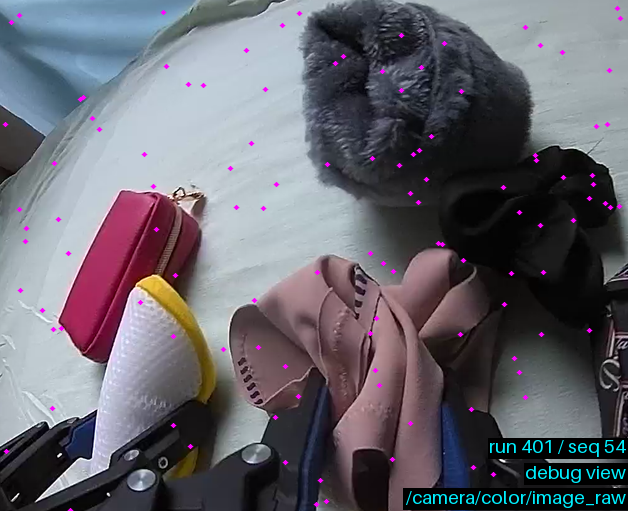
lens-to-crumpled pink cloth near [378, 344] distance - 10.5 cm
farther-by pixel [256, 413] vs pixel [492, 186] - 4.6 cm
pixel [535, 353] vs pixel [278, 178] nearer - pixel [535, 353]
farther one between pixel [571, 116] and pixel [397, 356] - pixel [571, 116]
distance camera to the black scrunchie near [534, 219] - 9.7 cm
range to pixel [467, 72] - 10.6 cm
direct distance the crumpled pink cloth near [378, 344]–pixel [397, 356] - 0.7 cm
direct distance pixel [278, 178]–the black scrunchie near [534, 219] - 14.2 cm
